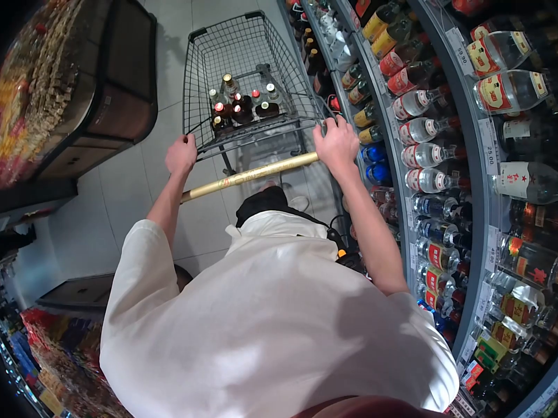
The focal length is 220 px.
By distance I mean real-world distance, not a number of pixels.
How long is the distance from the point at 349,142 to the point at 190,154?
1.356 feet

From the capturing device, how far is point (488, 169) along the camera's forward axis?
0.801 feet

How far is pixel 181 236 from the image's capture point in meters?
1.480

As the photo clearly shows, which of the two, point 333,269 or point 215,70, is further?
point 215,70

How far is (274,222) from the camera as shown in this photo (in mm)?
547

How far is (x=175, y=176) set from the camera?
0.484 metres

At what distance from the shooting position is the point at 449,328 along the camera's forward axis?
0.510m

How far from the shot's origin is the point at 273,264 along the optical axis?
319 mm

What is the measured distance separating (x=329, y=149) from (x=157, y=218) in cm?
40.7

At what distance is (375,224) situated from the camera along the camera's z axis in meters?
0.413

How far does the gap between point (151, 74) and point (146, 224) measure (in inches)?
64.99

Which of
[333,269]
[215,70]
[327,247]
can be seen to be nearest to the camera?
[333,269]

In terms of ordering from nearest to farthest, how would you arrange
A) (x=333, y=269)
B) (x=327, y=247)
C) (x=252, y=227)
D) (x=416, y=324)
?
1. (x=416, y=324)
2. (x=333, y=269)
3. (x=327, y=247)
4. (x=252, y=227)

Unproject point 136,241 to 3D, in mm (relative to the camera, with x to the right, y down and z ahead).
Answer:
(-191, 42, 238)

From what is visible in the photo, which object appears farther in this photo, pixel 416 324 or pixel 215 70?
pixel 215 70

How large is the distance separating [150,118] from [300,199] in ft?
4.156

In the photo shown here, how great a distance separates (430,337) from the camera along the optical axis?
215mm

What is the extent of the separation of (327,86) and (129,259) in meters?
1.198

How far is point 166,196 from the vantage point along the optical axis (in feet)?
1.421

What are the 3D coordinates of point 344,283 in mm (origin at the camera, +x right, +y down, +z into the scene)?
(105, 122, 323)

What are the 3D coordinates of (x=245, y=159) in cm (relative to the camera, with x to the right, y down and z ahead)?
(-22.5, -32.8, 140.3)

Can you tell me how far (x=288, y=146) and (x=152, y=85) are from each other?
3.943 ft
